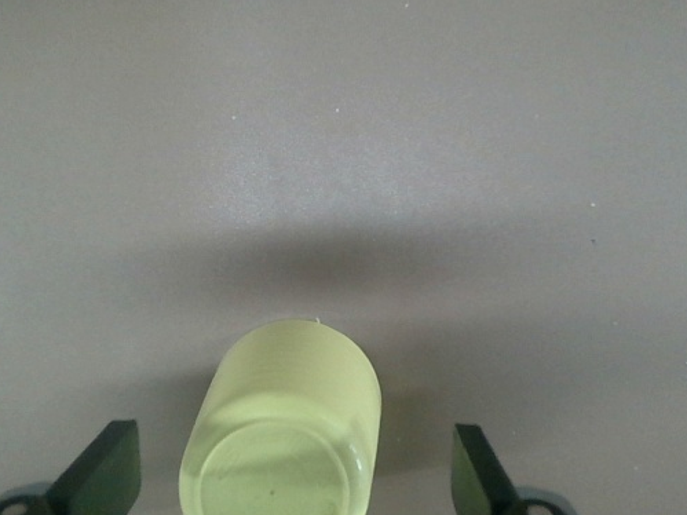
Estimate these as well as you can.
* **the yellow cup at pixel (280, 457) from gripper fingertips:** 1.3 centimetres.
